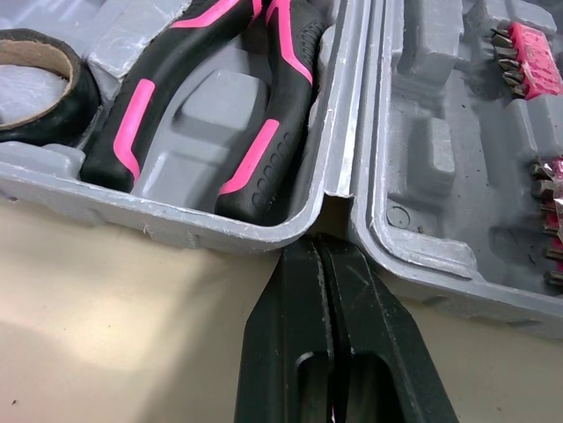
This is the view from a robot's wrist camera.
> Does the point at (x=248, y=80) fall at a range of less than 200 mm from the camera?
yep
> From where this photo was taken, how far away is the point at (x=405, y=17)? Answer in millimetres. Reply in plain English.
142 mm.
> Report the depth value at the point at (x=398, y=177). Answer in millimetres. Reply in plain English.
Somewhere near 110 mm.
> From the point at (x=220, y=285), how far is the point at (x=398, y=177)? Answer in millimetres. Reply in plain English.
Looks like 64 mm.
